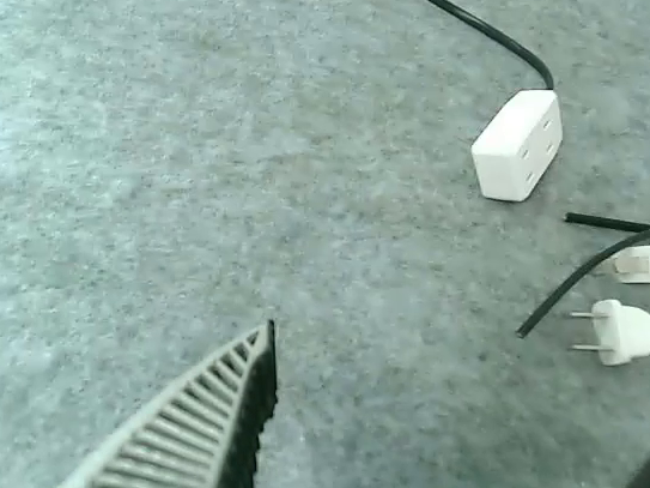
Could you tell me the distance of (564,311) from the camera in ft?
0.658

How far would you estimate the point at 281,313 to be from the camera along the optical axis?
0.192 meters

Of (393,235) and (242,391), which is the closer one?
(242,391)

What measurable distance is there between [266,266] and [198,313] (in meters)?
0.029

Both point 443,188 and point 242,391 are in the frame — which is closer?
point 242,391

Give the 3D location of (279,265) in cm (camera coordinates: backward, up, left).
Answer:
(-20.0, -0.8, 1.7)

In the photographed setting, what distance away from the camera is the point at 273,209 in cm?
20.9

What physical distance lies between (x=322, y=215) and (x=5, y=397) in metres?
0.123

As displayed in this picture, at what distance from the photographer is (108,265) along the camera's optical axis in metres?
0.195

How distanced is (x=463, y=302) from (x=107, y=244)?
5.18 inches

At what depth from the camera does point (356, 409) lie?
0.182 meters

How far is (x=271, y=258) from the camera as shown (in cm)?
20.1

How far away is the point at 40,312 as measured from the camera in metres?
0.186

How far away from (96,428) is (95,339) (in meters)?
0.029

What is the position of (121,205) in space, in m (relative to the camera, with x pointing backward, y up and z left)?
(-0.205, 0.014, 0.077)

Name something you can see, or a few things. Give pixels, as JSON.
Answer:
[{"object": "free socket", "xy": [518, 146]}]

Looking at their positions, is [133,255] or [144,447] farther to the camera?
[133,255]

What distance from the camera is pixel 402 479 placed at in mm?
176
